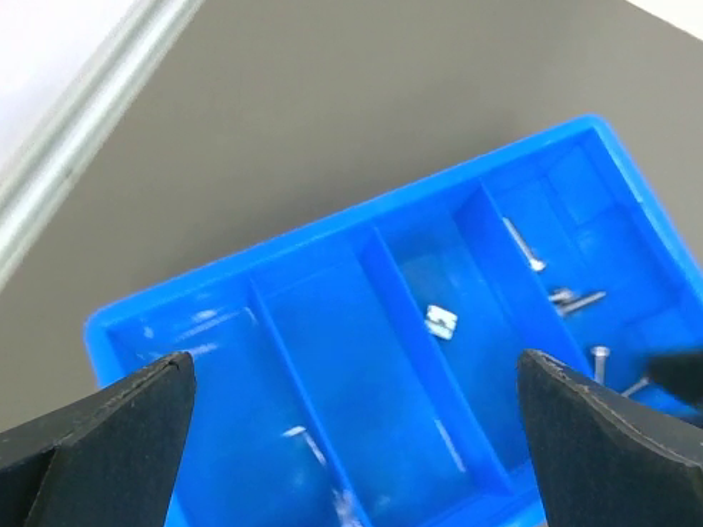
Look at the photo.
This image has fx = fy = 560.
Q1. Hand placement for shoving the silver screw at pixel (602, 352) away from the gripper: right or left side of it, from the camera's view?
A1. left

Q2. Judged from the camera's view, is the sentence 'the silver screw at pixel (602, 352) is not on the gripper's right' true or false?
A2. false

